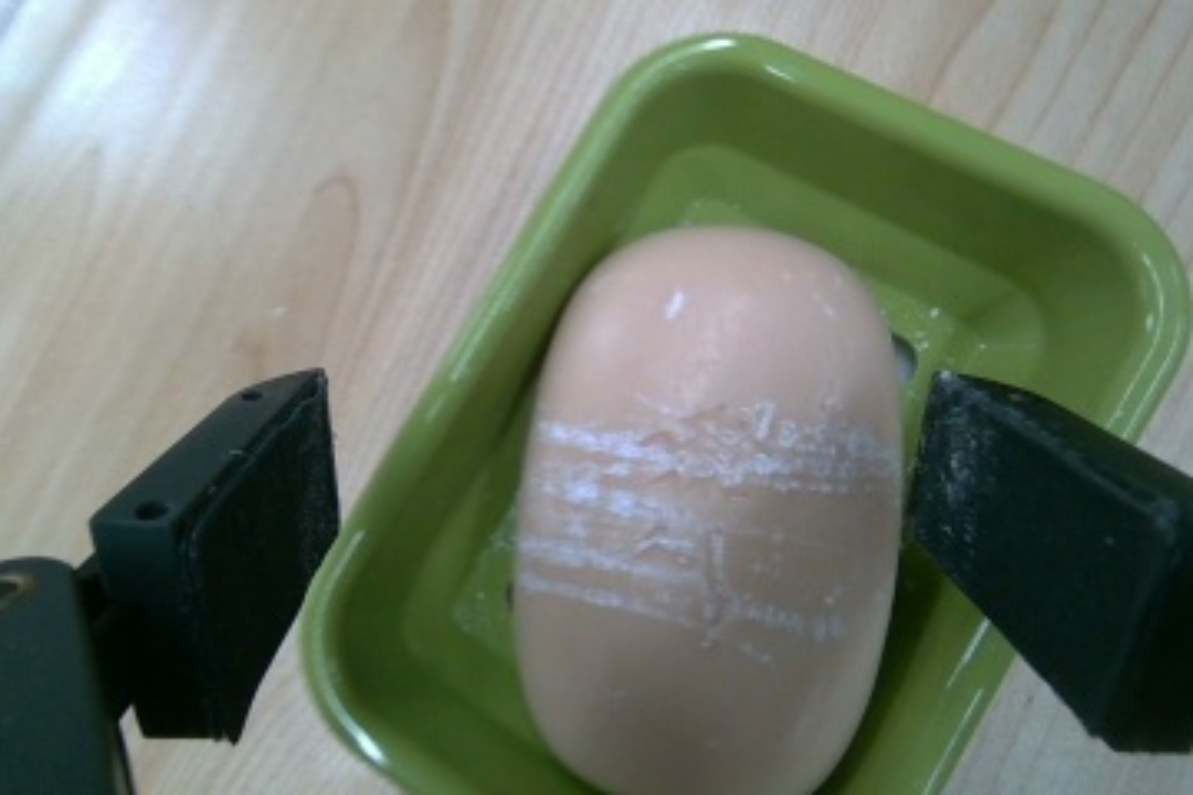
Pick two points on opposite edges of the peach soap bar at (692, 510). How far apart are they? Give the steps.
Actual size ≈ 5.4 cm
Opposite edges: (515, 510), (899, 510)
Size in pixels = 899 - 515 = 384 px
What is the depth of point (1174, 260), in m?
0.097
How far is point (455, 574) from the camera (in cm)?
13.2
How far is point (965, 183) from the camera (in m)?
0.110
